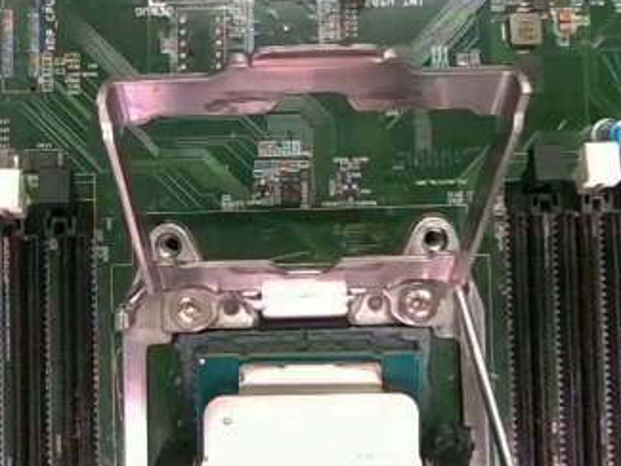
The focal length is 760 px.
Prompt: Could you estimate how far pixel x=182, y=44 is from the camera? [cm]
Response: Around 16.0 cm

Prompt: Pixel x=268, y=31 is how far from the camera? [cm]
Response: Around 16.1 cm

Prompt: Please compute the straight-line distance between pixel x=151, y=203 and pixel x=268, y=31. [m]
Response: Around 0.045 m

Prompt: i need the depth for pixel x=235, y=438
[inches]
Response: Around 5.9 in

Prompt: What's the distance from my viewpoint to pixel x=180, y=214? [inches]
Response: Around 6.4 in

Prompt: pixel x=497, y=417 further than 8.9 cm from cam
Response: Yes

